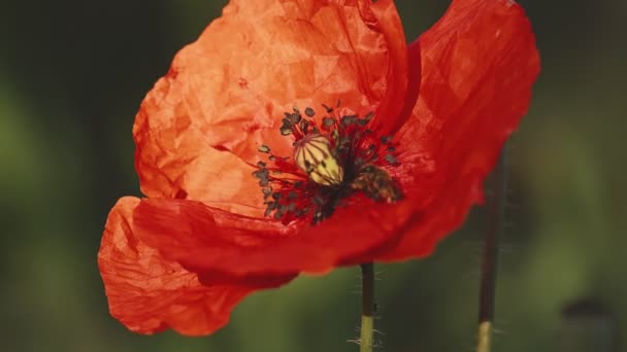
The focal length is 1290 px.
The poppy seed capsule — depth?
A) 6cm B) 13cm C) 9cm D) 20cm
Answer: D)
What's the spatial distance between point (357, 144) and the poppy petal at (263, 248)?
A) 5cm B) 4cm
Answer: B)
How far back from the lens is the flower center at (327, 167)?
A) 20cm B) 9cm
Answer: A)
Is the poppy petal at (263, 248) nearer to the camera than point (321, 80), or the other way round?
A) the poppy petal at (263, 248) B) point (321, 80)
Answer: A)
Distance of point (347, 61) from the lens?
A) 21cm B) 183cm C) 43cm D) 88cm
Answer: A)
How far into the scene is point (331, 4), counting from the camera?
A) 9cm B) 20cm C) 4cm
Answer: B)
